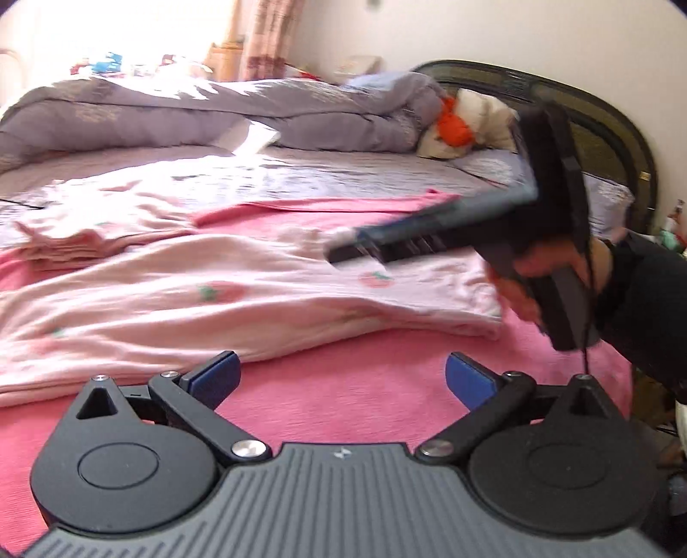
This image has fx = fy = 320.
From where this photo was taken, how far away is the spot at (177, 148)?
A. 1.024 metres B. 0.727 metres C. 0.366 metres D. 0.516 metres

B

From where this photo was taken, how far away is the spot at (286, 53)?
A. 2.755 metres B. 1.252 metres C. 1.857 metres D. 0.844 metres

C

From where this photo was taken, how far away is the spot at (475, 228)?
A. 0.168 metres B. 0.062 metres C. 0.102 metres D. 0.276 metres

A

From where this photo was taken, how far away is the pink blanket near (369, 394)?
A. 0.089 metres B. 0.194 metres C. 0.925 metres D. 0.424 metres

B

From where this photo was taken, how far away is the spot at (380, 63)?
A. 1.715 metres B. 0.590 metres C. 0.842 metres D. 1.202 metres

A

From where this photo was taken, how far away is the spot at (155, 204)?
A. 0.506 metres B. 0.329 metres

B

